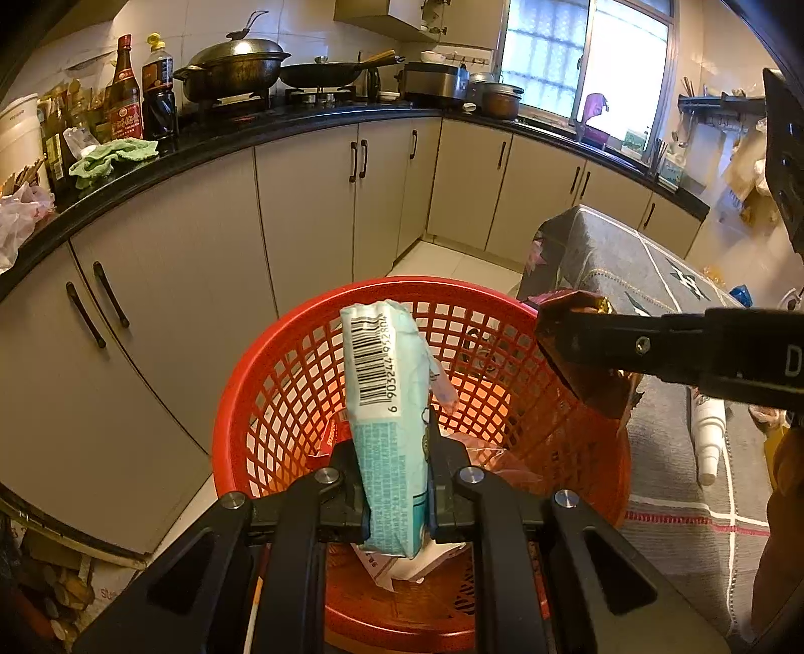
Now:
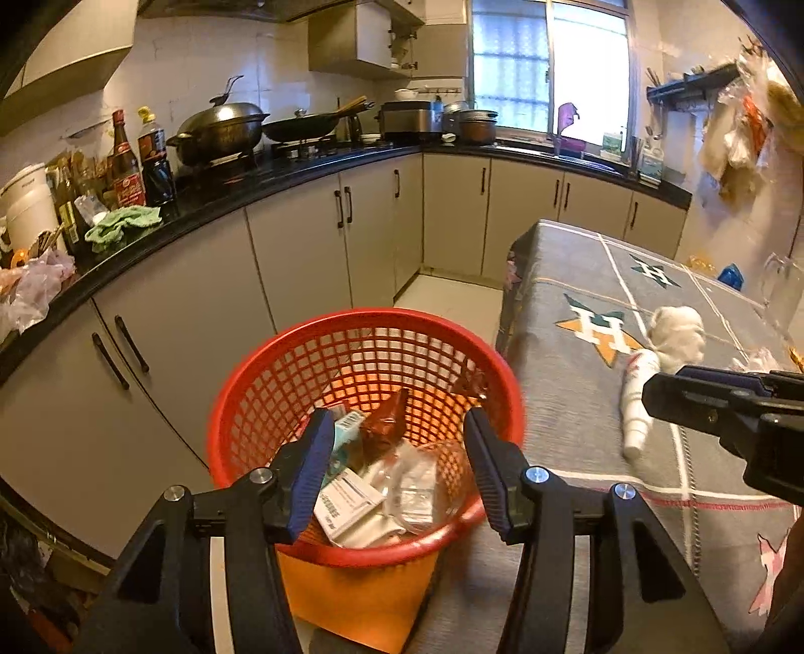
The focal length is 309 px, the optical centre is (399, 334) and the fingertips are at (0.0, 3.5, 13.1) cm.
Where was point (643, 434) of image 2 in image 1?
[717, 460]
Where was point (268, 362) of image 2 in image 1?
[293, 338]
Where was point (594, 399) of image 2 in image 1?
[670, 418]
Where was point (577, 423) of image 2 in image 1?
[662, 445]
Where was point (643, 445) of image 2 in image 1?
[716, 472]
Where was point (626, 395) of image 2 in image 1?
[697, 418]
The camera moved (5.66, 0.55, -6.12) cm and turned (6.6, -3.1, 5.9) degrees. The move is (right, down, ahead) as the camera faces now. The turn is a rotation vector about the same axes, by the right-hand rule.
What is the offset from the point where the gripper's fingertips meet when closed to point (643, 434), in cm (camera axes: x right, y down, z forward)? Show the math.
Match in image 1: (717, 460)
Lens distortion: too large to triangulate
Depth ~ 14.1 cm
Right of the camera ~ 15.3 cm
Down from the camera ~ 6.3 cm
From the fingertips = (right, down, depth) - fingertips = (15.3, 6.3, 14.1) - (0.0, 3.5, 13.1) = (15.3, 2.8, 1.0) cm
Would closing now pinch that exact spot? no
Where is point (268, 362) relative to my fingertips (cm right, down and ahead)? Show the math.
Match in image 1: (293, 338)
Lens distortion: too large to triangulate
Depth ~ 23.6 cm
Right of the camera ~ -10.8 cm
Down from the camera ~ 2.3 cm
From the fingertips = (right, down, depth) - fingertips = (-10.8, 2.3, 23.6) - (0.0, 3.5, 13.1) = (-10.8, -1.2, 10.5) cm
Would closing now pinch that exact spot? no
